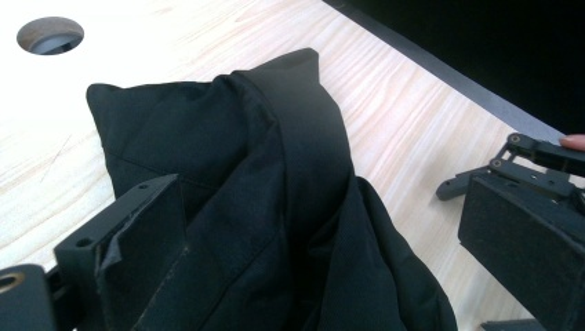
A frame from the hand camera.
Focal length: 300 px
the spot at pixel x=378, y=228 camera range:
19.1 centimetres
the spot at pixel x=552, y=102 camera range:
105.6 centimetres
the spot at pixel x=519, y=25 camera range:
95.7 centimetres
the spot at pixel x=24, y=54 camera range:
24.6 centimetres
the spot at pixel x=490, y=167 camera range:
22.3 centimetres
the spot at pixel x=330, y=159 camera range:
13.3 centimetres
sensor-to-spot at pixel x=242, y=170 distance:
12.2 centimetres
